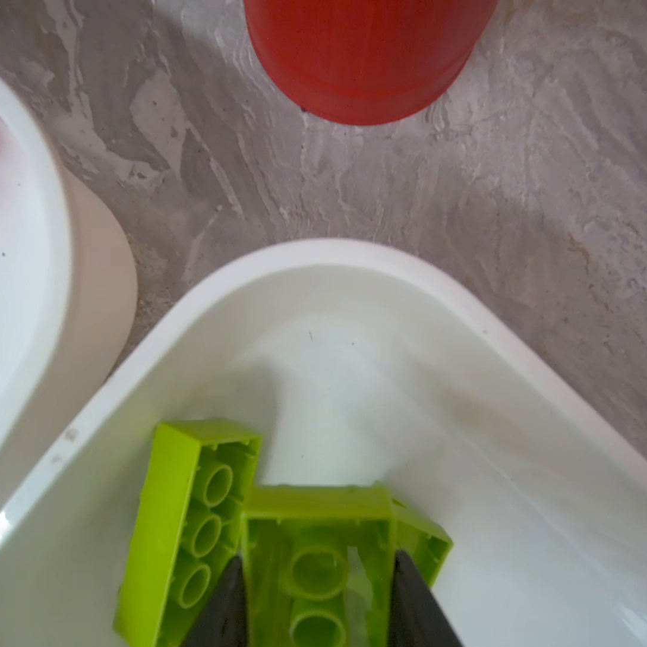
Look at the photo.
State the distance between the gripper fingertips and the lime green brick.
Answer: 0.014 m
